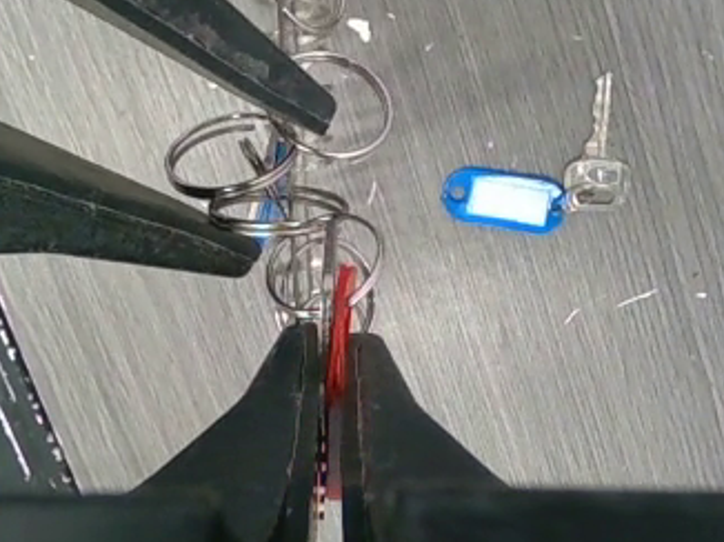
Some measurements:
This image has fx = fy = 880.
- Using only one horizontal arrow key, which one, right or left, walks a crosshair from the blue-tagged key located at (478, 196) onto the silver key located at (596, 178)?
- right
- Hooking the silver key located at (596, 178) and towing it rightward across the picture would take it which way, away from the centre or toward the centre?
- away from the centre
